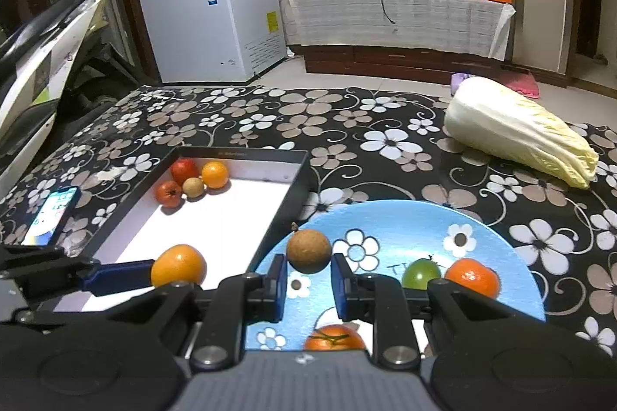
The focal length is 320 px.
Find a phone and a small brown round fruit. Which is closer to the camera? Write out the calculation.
Phone: at (55, 208), depth: about 36.6 cm
Small brown round fruit: at (309, 250), depth: about 14.4 cm
Comparison: 14.4 < 36.6
Closer: small brown round fruit
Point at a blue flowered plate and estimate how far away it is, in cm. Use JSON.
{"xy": [379, 236], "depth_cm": 26.3}
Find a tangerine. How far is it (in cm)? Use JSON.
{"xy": [181, 262], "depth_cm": 17.8}
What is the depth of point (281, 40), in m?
2.15
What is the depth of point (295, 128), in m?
0.46
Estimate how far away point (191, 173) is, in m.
0.36
